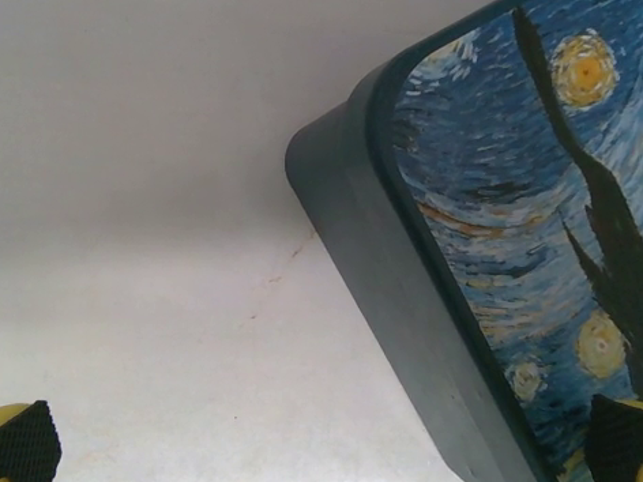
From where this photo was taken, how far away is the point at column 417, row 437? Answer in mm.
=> 169
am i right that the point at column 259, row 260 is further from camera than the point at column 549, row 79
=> Yes
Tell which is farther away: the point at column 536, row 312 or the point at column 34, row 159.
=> point at column 34, row 159
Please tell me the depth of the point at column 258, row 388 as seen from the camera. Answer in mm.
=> 154
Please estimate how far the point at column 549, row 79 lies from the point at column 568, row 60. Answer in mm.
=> 5
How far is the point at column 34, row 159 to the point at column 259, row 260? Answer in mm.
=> 64
